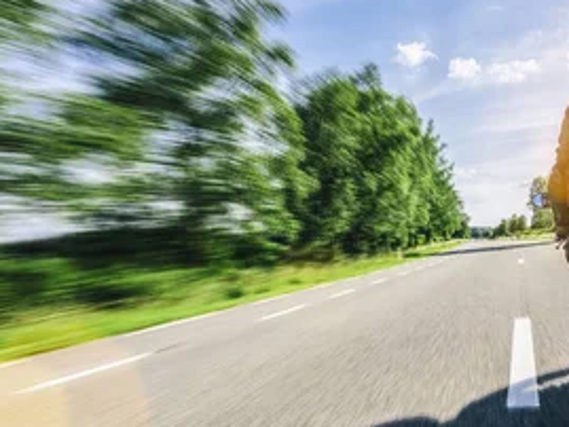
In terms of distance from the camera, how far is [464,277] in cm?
1093

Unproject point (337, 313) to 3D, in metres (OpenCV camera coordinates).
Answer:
(0.85, 1.53, 7.44)

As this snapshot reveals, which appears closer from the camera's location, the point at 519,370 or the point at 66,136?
the point at 519,370

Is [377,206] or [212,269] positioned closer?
[212,269]

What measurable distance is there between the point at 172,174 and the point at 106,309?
5.98 meters

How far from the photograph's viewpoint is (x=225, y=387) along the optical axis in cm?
389

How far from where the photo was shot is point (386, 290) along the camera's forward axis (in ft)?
33.9

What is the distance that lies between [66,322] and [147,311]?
2034mm

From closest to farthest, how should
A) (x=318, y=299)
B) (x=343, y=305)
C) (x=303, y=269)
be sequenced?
(x=343, y=305), (x=318, y=299), (x=303, y=269)

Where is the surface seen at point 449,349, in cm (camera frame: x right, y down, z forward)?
(143, 118, 399)

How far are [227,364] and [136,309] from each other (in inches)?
371

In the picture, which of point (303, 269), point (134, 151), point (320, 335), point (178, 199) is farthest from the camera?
point (303, 269)

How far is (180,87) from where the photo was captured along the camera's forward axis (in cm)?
1981

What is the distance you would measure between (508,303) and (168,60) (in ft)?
54.8

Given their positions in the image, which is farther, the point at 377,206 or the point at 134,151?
the point at 377,206

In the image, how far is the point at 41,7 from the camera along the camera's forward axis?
13084 mm

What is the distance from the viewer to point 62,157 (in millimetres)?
13347

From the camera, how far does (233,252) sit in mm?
19843

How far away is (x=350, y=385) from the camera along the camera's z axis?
11.1 feet

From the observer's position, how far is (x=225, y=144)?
2083 cm

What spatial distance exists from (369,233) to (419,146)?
18.0 meters

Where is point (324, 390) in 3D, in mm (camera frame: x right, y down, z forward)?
(300, 1228, 3403)

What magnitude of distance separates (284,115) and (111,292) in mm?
12534
